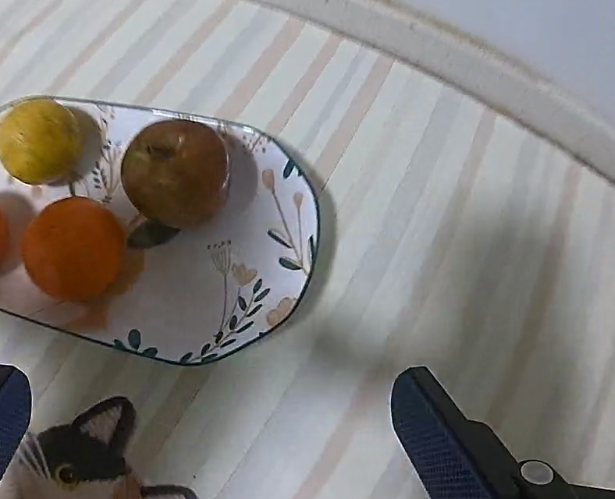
depth of the spot at pixel (406,347) (centimetres) ... 29.1
camera depth of the spot at pixel (268,286) (centimetres) ... 28.2
depth of the spot at pixel (437,105) (centimetres) ... 35.7
farther from camera (the spot at pixel (172,245) vs the spot at pixel (154,186)) ... spot at pixel (172,245)
